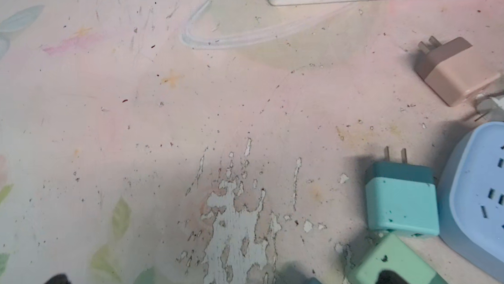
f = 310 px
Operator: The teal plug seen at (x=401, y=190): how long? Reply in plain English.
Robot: My estimate is 6.4 centimeters.
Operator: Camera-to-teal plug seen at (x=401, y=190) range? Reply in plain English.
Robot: Roughly 21.6 centimeters.
